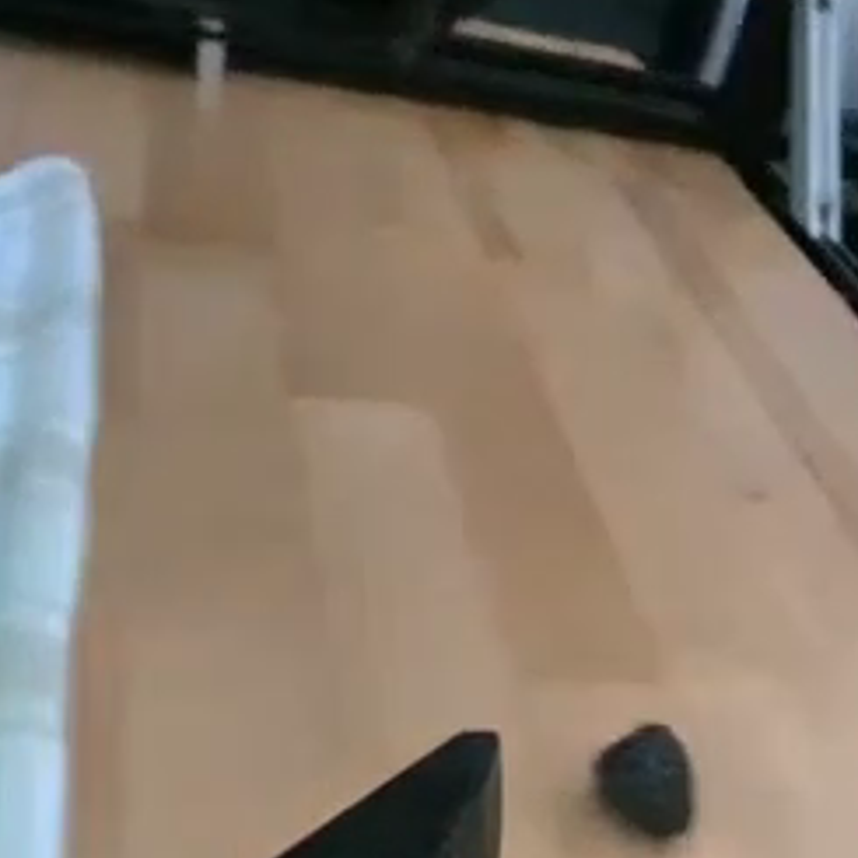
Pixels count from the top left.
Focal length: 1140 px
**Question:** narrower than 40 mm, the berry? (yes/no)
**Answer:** Yes

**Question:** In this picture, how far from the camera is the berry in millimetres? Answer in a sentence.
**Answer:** That's 268 mm.

